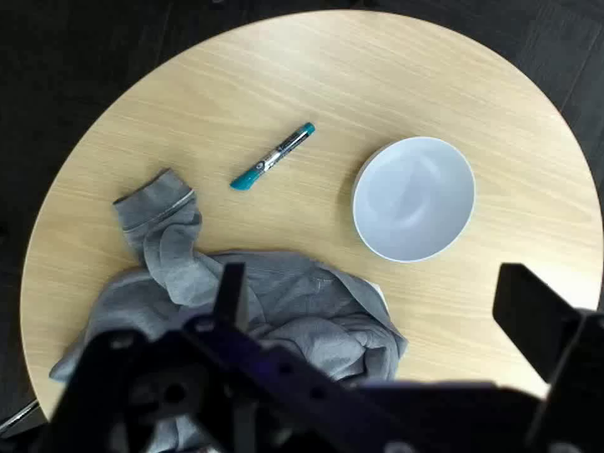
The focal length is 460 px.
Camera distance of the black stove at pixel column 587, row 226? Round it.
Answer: No black stove in this image
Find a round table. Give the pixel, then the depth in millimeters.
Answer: column 379, row 75, 608 millimeters
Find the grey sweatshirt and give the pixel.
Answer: column 295, row 284
